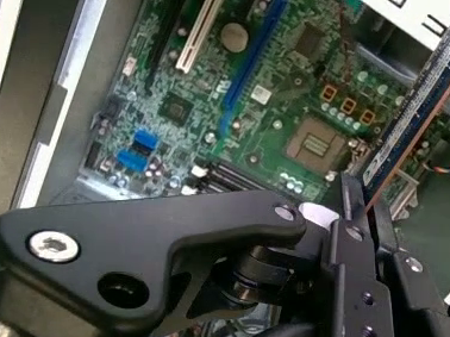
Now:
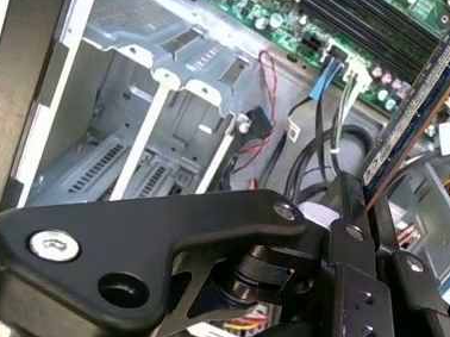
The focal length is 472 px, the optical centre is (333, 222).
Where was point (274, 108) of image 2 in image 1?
hidden
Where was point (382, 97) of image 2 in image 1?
hidden
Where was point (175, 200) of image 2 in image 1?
on the gripper
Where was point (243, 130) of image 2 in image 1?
hidden
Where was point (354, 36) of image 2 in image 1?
hidden
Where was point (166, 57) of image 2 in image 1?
hidden
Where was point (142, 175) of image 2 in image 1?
hidden
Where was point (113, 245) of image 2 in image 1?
on the gripper
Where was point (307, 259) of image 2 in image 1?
on the gripper
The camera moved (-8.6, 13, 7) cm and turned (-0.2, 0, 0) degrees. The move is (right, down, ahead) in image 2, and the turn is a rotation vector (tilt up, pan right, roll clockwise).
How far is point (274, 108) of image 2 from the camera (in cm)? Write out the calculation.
In image 1: hidden, so can't triangulate
Depth: about 38.1 cm
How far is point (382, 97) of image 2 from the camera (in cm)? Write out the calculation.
In image 1: hidden, so can't triangulate
Depth: about 36.6 cm
